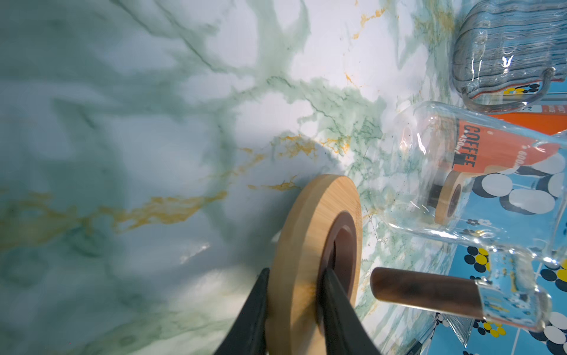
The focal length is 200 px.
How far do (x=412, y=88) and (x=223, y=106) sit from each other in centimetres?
18.9

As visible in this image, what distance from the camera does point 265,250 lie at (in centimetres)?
11.4

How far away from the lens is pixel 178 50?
0.07 meters

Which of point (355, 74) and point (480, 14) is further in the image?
point (480, 14)

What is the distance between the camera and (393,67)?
164mm

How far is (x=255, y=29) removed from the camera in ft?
0.28

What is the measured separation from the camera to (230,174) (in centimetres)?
9.1

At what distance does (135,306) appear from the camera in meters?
0.08

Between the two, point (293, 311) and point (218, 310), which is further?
point (218, 310)

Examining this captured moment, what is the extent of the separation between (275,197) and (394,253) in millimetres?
227

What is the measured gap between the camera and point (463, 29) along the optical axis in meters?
0.23

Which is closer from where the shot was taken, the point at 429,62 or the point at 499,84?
the point at 429,62

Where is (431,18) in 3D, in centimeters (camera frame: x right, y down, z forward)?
(13.2, -13.2, 19.2)

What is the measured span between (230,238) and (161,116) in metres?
0.06

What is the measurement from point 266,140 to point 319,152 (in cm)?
4.0

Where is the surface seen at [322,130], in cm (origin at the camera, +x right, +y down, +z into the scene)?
(1.7, -2.0, 12.5)

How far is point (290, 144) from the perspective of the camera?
11.1 cm

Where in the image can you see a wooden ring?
(309, 233)
